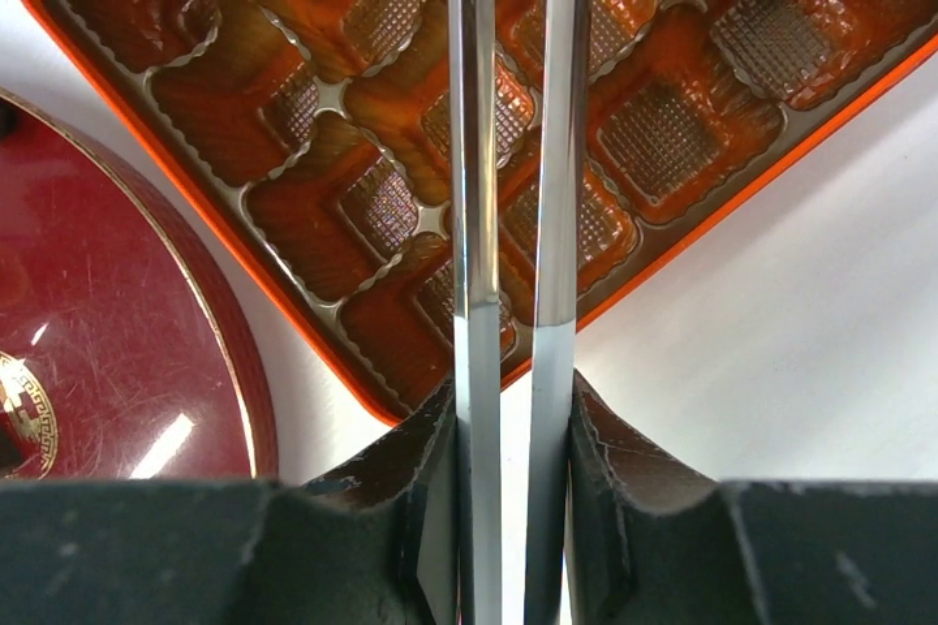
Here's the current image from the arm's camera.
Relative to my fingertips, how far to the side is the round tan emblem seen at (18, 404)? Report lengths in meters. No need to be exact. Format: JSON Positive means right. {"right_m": -0.22}
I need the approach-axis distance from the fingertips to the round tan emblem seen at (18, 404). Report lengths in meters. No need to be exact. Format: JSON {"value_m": 0.05}
